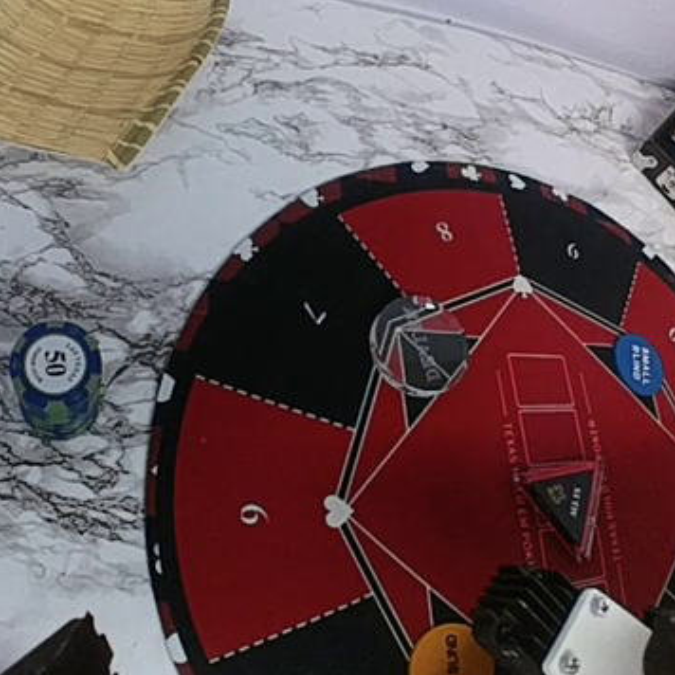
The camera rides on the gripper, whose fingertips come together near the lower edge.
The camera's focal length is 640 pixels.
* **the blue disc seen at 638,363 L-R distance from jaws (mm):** right 193
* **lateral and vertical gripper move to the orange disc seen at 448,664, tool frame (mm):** right 39 and down 194
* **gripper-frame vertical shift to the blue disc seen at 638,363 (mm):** down 119
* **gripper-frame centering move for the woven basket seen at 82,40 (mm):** left 197 and up 108
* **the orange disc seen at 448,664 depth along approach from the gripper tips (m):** 0.136
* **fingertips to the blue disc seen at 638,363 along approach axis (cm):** 32.7
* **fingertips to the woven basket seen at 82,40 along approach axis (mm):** 359
